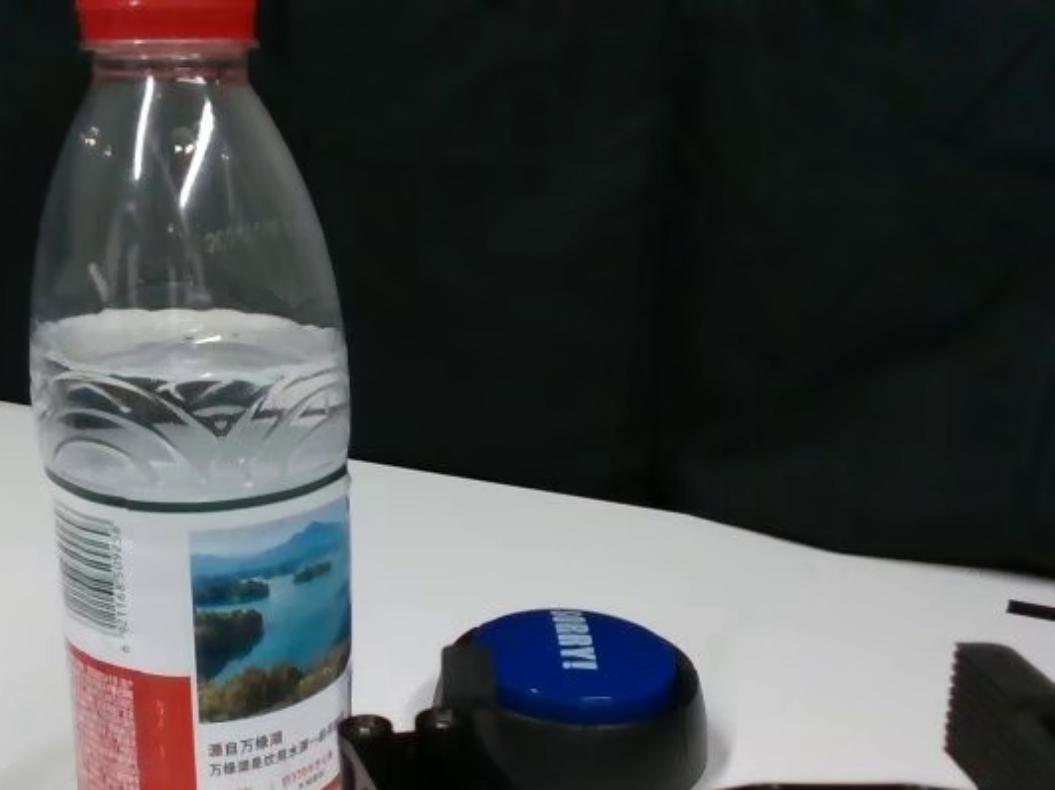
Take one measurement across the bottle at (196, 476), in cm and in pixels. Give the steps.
Actual size ≈ 5.9 cm
Edges: (49, 478), (349, 474)
Size in the image = √((349 - 49)² + (478 - 474)²) = 300 px
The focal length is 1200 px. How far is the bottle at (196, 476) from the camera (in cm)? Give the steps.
Depth = focal length · actual size / size in the image = 1200 · 5.9 / 300 = 23.6 cm
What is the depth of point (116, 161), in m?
0.220
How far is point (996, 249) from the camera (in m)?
0.495
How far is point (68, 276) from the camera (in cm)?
22.3
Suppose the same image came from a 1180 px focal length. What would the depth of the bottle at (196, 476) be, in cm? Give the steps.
Depth = focal length · actual size / size in the image = 1180 · 5.9 / 300 = 23.2 cm
